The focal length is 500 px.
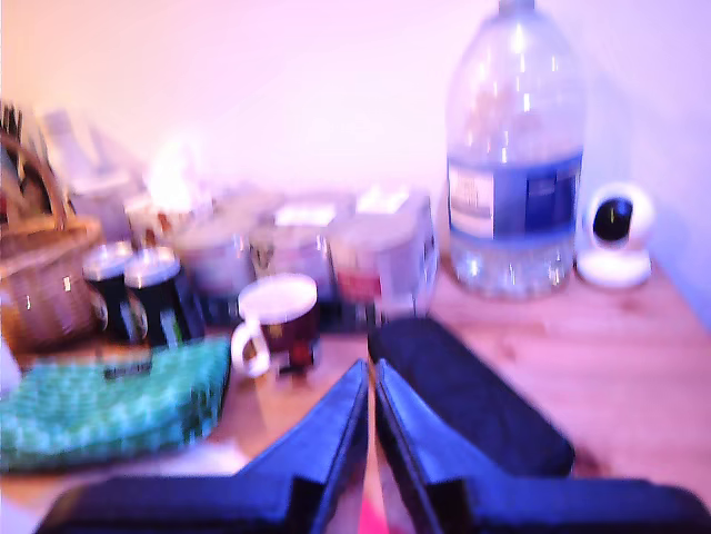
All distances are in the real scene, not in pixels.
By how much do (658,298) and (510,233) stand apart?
0.619ft

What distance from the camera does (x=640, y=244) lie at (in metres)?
0.581

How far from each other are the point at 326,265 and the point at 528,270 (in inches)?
9.38

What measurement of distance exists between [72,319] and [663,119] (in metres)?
0.743

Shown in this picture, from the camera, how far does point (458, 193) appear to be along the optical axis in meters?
0.588

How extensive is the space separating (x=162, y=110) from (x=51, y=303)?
318 mm

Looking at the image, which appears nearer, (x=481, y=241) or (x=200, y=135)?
(x=481, y=241)

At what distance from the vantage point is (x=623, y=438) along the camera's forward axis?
1.326ft

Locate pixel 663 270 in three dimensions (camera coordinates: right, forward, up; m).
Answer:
(0.381, 0.640, -0.001)

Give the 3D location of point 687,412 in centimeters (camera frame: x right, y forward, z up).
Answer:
(27.0, 42.1, -11.9)

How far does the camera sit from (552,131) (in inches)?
20.51

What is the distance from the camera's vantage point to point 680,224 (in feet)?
2.097

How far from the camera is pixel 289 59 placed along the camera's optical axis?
666 mm

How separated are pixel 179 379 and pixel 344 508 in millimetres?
402

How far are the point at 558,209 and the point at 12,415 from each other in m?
0.569

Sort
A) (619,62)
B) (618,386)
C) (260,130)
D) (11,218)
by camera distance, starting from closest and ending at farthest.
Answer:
(618,386), (619,62), (260,130), (11,218)

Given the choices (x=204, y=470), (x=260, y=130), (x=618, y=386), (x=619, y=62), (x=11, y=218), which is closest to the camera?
(x=204, y=470)

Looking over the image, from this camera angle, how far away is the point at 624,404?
43.7 centimetres

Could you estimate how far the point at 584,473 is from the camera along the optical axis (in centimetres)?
37.8

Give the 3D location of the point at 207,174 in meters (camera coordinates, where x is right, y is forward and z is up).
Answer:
(-0.239, 0.772, 0.147)

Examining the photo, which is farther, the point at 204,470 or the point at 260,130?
the point at 260,130

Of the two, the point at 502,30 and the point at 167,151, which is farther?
the point at 167,151

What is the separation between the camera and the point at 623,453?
15.37 inches
